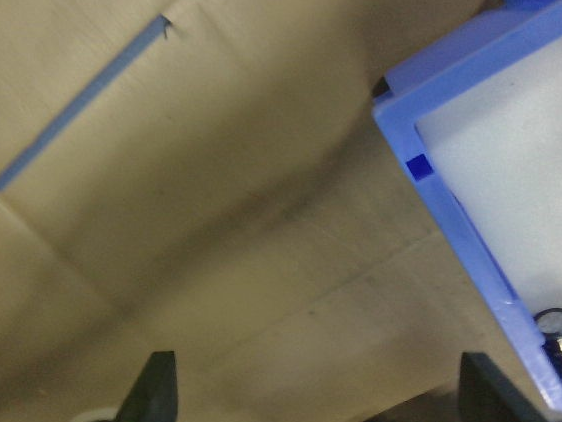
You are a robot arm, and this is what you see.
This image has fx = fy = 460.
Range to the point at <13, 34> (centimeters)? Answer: Roughly 32.6 cm
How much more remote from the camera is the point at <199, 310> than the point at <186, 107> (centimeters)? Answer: Roughly 7.0 cm
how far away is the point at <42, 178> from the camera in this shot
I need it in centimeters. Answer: Roughly 36.9 cm
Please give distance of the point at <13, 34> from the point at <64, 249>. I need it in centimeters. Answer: Roughly 17.3 cm
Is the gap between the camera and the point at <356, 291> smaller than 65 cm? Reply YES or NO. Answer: YES
